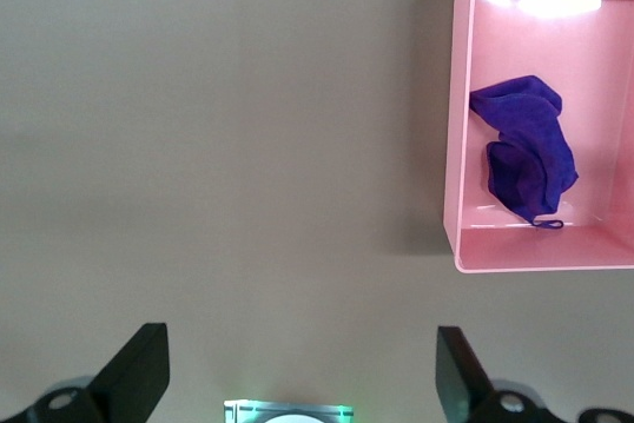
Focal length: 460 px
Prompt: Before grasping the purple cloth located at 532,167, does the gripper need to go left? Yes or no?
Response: No.

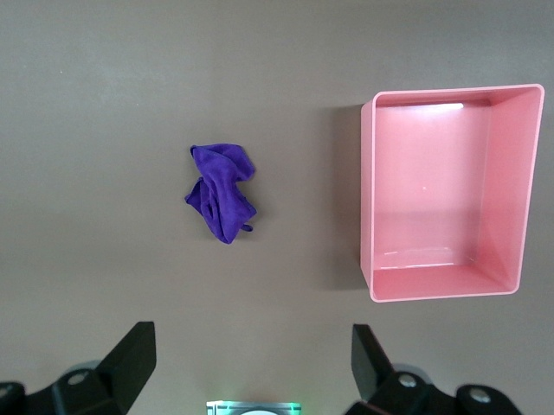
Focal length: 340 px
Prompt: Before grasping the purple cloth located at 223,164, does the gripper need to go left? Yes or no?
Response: Yes.

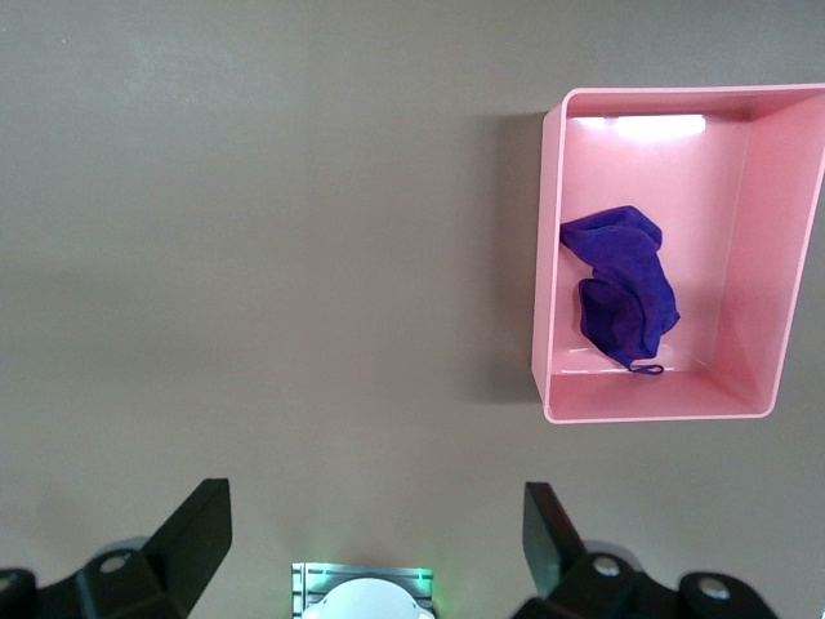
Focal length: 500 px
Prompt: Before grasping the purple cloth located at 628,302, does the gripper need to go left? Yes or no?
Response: No.

